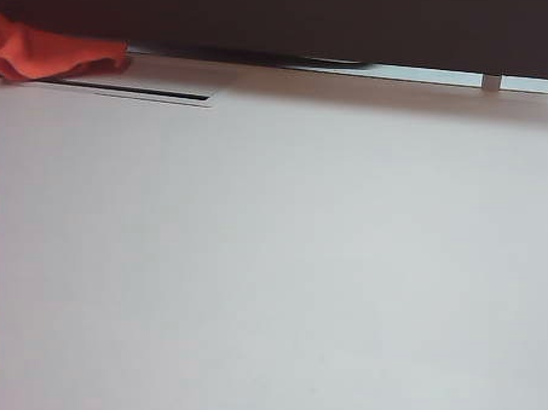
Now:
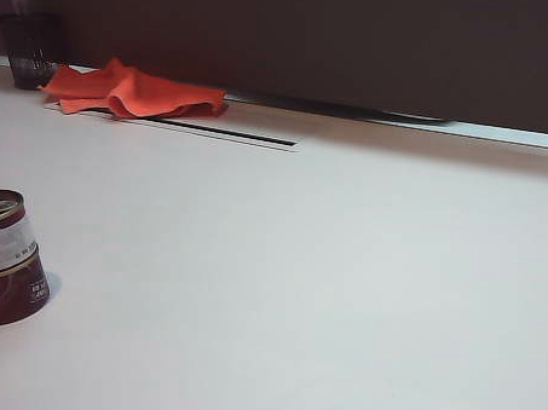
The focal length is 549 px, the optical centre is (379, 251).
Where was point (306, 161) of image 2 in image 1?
[223, 116]
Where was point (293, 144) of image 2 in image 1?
[206, 98]
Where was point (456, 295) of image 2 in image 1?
[384, 248]
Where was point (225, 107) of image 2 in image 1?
[129, 61]
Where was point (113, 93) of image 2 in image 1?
[0, 54]
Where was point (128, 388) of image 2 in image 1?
[44, 380]
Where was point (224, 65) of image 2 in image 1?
[122, 15]
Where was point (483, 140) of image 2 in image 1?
[404, 82]
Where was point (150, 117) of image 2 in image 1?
[45, 79]
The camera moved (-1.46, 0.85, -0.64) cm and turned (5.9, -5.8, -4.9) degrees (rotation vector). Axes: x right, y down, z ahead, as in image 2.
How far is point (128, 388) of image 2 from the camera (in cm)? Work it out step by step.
Match in image 1: (44, 380)
Lens distortion: small
Without the rotation = (44, 380) rotated by (-5.9, 5.8, 4.9) degrees = (97, 406)
Parallax in x = 97 - 128 = -31 px
Pixels from centre = 97 - 379 = -282 px
Depth = (focal length × move right - pixels from centre × move ahead) / parallax = (549 × (-1.46) - (-282) × (-0.64)) / (-31) = (-801.54 - 180.48) / (-31) = -982.02 / (-31) = 31.7 cm
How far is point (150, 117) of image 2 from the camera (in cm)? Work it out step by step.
Match in image 1: (45, 79)
Lens distortion: small
Without the rotation = (45, 79) rotated by (-5.9, 5.8, 4.9) degrees = (137, 123)
Parallax in x = 137 - 150 = -13 px
Pixels from centre = 137 - 379 = -242 px
Depth = (focal length × move right - pixels from centre × move ahead) / parallax = (549 × (-1.46) - (-242) × (-0.64)) / (-13) = (-801.54 - 154.88) / (-13) = -956.42 / (-13) = 73.6 cm
